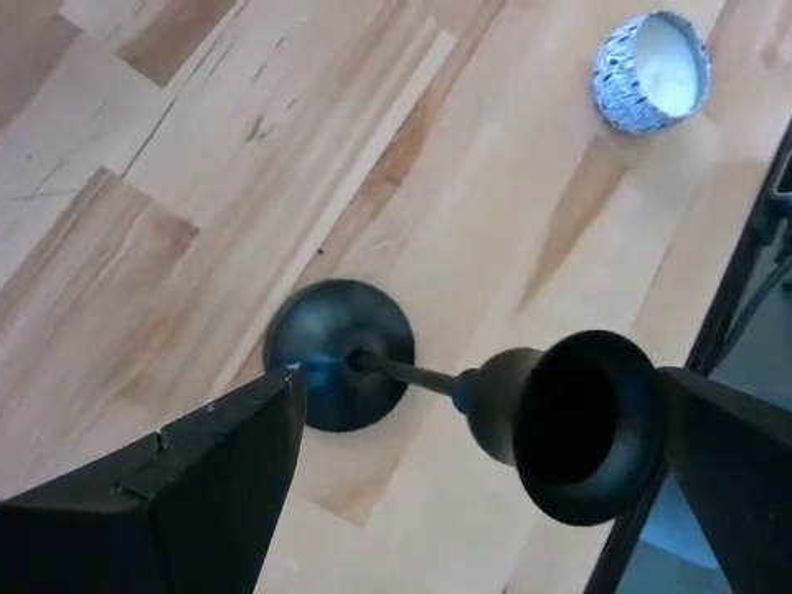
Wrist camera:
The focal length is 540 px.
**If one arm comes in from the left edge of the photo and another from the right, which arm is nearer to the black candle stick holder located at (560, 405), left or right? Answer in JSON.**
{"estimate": "right"}

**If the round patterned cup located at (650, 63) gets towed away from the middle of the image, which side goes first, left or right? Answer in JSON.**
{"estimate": "right"}

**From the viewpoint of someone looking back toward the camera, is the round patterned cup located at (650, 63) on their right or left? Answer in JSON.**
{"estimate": "left"}

